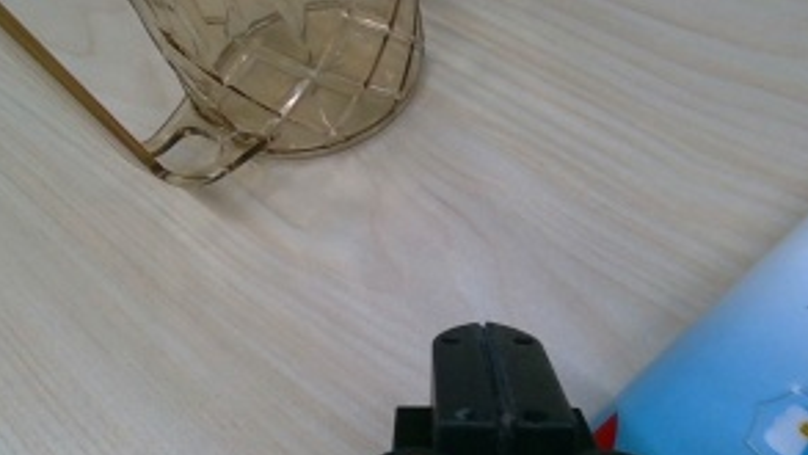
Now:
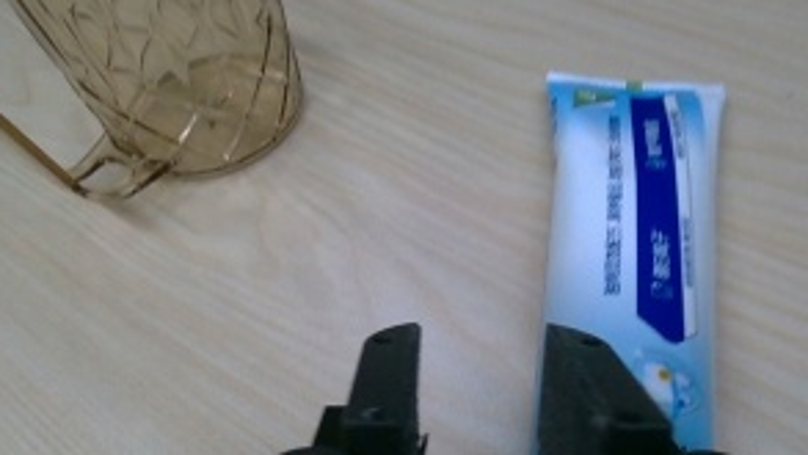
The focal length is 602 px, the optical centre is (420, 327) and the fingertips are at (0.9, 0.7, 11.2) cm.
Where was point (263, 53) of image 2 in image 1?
[392, 6]
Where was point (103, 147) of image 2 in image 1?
[183, 114]
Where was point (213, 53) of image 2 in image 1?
[334, 0]
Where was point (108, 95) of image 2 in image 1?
[198, 51]
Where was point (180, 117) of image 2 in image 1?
[284, 81]
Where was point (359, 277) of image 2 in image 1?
[506, 299]
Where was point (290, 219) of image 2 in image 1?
[413, 216]
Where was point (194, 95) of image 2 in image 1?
[304, 54]
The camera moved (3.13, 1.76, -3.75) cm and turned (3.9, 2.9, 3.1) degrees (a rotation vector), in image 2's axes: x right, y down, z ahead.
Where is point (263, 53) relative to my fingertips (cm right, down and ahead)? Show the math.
Same point in image 1: (392, 6)
Lens distortion: small
Corrected for the turn = (392, 6) rotated by (-3.9, -2.9, -3.1) degrees = (347, 58)
Disparity in x = 347 − 263 = 84 px
Pixels from centre = 347 − 420 = -73 px
Depth = (focal length × move right − pixels from centre × move ahead) / disparity = (602 × 3.13 − (-73) × (-3.75)) / 84 = (1884.26 − 273.75) / 84 = 1610.51 / 84 = 19.2 cm
Right of the camera = (x − centre x) × depth / focal length = (263 − 420) × 19.2 / 602 = -5.0 cm
Down from the camera = (y − centre y) × depth / focal length = (53 − 327) × 19.2 / 602 = -8.7 cm
From the fingertips = (right, down, depth) − fingertips = (-5.0, -8.7, 19.2) − (0.9, 0.7, 11.2) = (-5.9, -9.4, 8.0) cm
Would closing now pinch that exact spot? no
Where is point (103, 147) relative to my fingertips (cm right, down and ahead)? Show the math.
Same point in image 1: (183, 114)
Lens distortion: small
Corrected for the turn = (183, 114) rotated by (-3.9, -2.9, -3.1) degrees = (142, 169)
Disparity in x = 142 − 103 = 39 px
Pixels from centre = 142 − 420 = -278 px
Depth = (focal length × move right − pixels from centre × move ahead) / disparity = (602 × 3.13 − (-278) × (-3.75)) / 39 = (1884.26 − 1042.5) / 39 = 841.76 / 39 = 21.6 cm
Right of the camera = (x − centre x) × depth / focal length = (103 − 420) × 21.6 / 602 = -11.4 cm
Down from the camera = (y − centre y) × depth / focal length = (147 − 327) × 21.6 / 602 = -6.5 cm
From the fingertips = (right, down, depth) − fingertips = (-11.4, -6.5, 21.6) − (0.9, 0.7, 11.2) = (-12.3, -7.2, 10.4) cm
Would closing now pinch that exact spot? no
